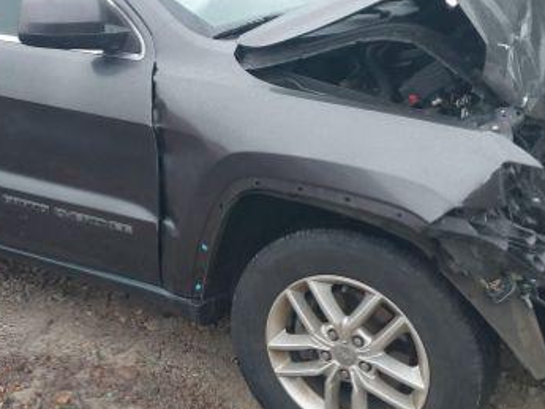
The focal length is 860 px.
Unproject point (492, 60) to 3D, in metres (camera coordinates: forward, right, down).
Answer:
(2.56, 0.64, -0.42)

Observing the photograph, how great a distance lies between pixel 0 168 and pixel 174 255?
87 centimetres

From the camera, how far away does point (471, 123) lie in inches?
103

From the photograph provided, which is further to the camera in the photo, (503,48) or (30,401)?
(30,401)

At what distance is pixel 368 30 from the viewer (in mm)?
2725

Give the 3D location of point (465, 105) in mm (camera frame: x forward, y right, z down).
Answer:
(2825, 617, -321)

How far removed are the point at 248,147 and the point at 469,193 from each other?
0.71 m

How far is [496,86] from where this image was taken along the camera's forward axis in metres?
2.58

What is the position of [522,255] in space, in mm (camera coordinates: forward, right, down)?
(2463, 691, 140)

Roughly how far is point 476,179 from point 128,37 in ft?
4.25

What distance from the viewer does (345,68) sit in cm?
303

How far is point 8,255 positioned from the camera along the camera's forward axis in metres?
3.60

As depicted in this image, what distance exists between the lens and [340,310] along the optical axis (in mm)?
2793

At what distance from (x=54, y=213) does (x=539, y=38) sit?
6.06ft

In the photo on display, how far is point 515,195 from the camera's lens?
2549 millimetres

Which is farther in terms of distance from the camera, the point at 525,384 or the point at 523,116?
the point at 525,384

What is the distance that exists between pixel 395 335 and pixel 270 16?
1317 millimetres

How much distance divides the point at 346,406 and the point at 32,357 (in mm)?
1425

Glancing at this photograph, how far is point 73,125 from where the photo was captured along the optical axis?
310cm

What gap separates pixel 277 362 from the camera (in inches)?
116
